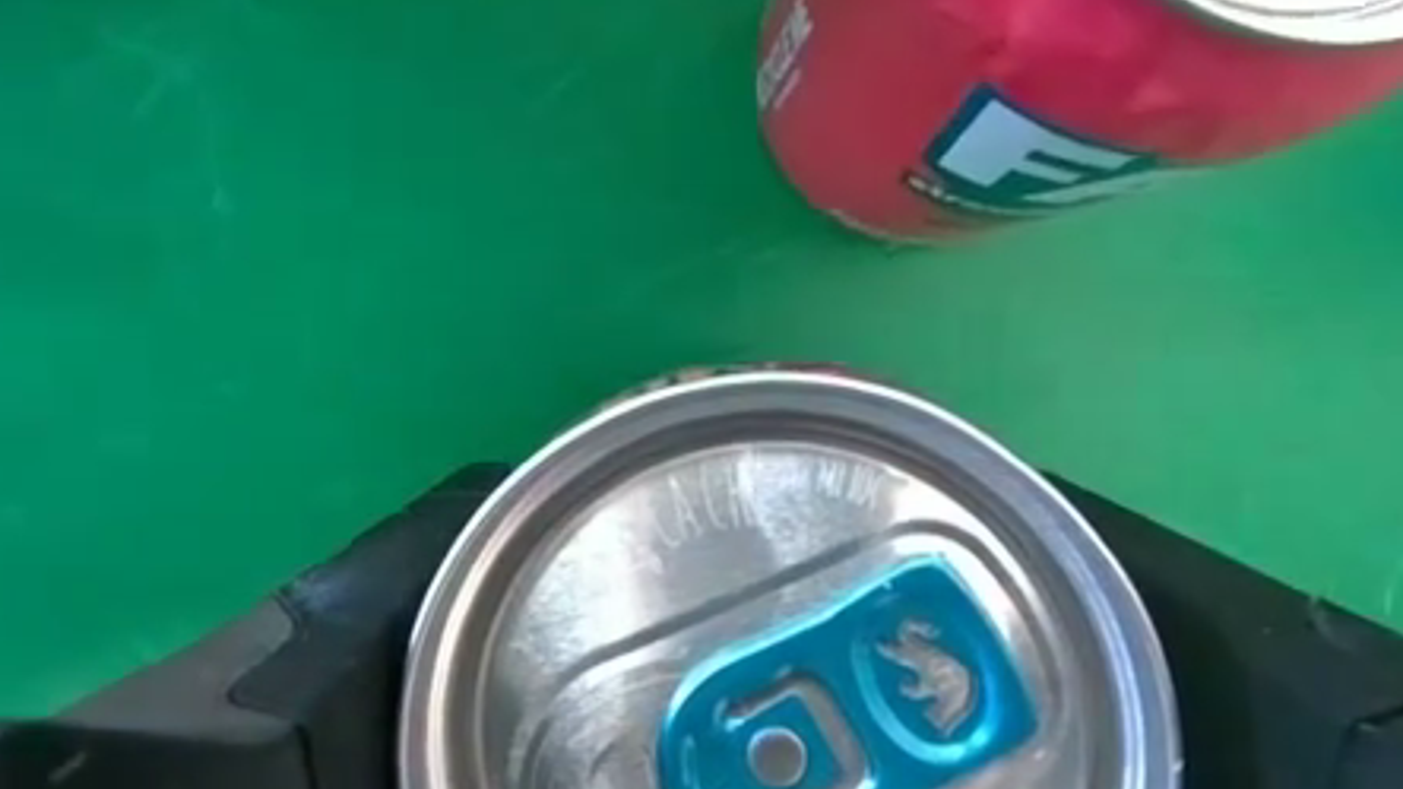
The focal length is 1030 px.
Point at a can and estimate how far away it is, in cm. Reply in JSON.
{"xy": [787, 673], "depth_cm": 6.6}
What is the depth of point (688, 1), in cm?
20.2
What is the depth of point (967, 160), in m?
0.120
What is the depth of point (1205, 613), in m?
0.072
